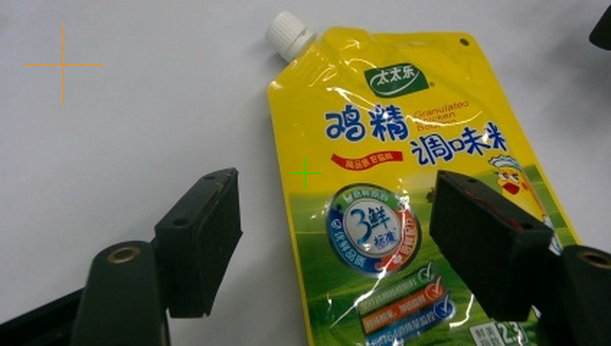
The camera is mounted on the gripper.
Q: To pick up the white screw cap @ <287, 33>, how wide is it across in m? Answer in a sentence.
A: A gripper closing on the white screw cap @ <287, 33> needs an opening of about 0.022 m.
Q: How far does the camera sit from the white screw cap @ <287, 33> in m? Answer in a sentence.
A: In camera coordinates, the white screw cap @ <287, 33> has a depth of 0.164 m.
